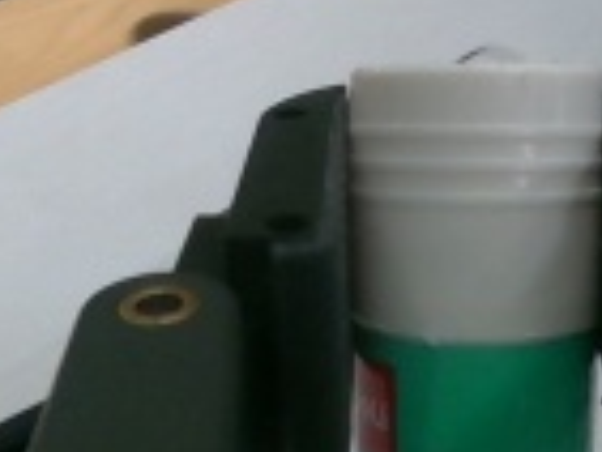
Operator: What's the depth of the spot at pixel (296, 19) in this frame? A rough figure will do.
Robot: Approx. 488 mm.
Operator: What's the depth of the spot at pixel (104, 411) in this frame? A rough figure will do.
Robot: Approx. 67 mm.
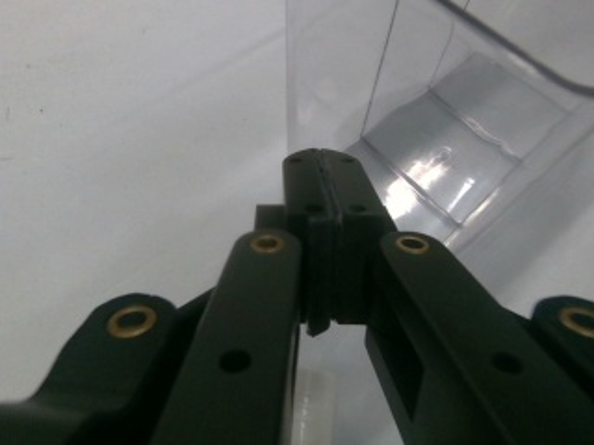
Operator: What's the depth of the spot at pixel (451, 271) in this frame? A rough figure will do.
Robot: Approx. 74 mm.
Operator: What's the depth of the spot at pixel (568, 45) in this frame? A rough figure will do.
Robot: Approx. 193 mm.
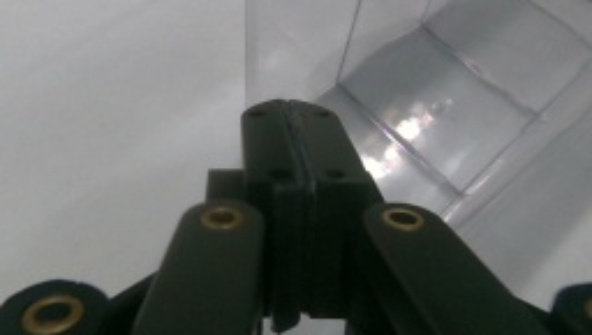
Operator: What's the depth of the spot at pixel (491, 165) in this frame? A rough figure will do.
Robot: Approx. 162 mm.
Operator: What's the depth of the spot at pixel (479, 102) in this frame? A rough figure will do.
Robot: Approx. 174 mm.
